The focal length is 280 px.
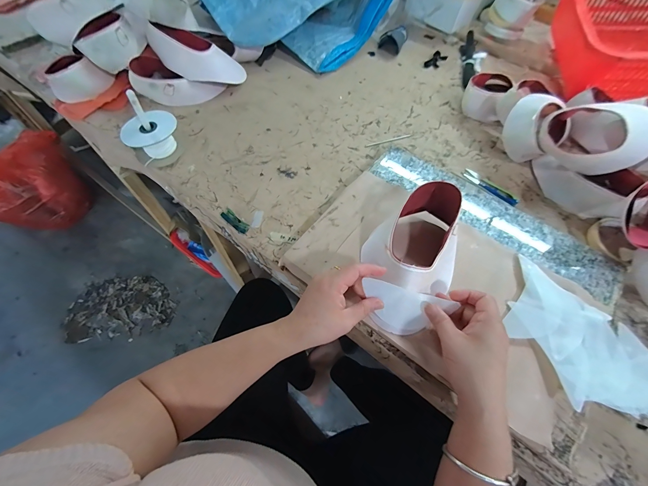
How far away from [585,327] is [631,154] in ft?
0.95

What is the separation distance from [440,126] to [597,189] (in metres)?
0.28

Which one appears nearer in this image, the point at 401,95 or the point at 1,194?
the point at 401,95

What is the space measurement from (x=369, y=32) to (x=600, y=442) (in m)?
0.83

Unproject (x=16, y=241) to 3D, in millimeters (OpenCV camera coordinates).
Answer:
(-1234, -7, 1137)

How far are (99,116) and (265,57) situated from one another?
37.2 cm

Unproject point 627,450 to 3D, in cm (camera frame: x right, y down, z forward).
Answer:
(34.1, 23.4, 31.9)

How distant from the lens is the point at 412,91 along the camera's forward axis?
62.3 cm

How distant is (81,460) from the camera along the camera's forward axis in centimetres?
19.7

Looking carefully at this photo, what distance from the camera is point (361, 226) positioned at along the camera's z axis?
433 millimetres

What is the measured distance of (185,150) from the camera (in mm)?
530

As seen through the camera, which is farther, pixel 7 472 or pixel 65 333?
pixel 65 333

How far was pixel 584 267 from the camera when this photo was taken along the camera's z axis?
0.41m

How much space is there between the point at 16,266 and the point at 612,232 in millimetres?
1810

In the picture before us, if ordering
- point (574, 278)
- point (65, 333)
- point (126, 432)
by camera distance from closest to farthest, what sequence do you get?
point (126, 432)
point (574, 278)
point (65, 333)

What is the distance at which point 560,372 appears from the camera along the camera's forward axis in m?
0.32

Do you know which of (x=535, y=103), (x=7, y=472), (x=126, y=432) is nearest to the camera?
(x=7, y=472)

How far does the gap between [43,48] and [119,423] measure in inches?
33.66

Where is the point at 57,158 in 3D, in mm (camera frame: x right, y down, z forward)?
(-1069, -339, 1135)

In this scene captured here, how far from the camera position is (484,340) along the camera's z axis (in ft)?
0.94

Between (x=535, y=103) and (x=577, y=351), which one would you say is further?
(x=535, y=103)

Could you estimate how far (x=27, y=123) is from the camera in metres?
1.40

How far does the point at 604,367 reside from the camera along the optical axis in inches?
12.90
